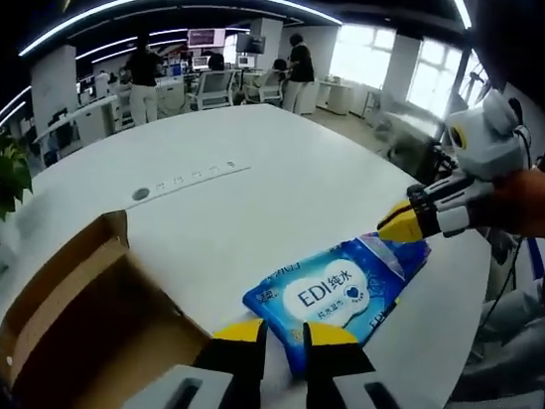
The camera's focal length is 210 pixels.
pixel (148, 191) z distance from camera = 37.9 cm
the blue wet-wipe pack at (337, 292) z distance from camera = 20.9 cm
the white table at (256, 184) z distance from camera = 42.0 cm
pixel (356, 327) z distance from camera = 17.9 cm
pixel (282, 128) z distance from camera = 71.1 cm
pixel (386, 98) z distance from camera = 333.2 cm
